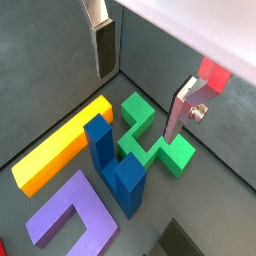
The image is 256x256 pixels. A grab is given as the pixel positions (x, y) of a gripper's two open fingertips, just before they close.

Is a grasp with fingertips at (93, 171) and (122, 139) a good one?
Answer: Yes

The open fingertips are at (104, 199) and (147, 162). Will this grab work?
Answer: Yes

